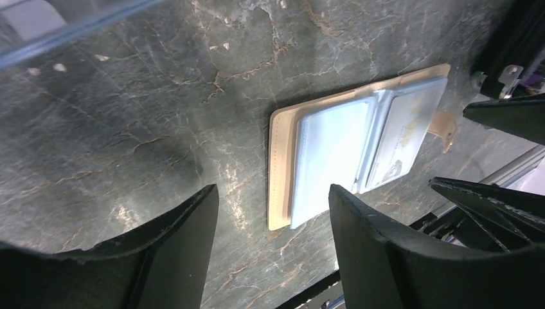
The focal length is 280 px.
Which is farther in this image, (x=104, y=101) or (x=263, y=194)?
(x=263, y=194)

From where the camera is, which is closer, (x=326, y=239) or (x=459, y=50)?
(x=459, y=50)

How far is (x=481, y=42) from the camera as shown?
22.1 centimetres

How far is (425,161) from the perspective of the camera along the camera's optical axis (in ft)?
0.967

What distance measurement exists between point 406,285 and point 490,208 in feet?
0.479

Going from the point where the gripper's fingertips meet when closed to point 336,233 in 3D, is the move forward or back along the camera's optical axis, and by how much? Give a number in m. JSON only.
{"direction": "back", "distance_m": 0.019}

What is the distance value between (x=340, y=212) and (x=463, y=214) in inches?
17.72

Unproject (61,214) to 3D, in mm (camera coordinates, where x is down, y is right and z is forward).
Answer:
(26, -97, 124)

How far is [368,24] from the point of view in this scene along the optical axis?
153 mm

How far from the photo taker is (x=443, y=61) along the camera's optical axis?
0.686 feet

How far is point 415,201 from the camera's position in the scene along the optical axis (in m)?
0.347

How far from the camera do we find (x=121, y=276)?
0.181 feet

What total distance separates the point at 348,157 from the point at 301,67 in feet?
0.270

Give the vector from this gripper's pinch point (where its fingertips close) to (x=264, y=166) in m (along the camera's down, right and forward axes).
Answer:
(-0.012, -0.006, 0.025)

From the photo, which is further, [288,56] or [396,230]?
[288,56]

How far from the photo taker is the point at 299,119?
0.165 meters

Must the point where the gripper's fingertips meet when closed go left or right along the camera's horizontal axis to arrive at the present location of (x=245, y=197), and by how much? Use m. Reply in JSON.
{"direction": "left", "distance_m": 0.019}

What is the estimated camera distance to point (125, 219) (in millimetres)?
143

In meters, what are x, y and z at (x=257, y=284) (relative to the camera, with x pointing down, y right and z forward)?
(0.118, -0.018, 0.256)

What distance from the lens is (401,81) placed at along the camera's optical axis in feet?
0.642

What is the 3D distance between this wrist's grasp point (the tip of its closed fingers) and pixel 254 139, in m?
0.031

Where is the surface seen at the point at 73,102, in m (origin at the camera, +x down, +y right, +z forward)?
(-0.020, -0.076, 0.103)

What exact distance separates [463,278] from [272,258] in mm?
210

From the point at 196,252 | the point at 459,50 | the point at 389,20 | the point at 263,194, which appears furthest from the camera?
the point at 459,50

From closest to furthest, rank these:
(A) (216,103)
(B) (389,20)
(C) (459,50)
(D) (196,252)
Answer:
(D) (196,252) < (A) (216,103) < (B) (389,20) < (C) (459,50)

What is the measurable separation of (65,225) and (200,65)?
0.318 feet

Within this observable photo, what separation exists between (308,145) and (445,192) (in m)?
0.101
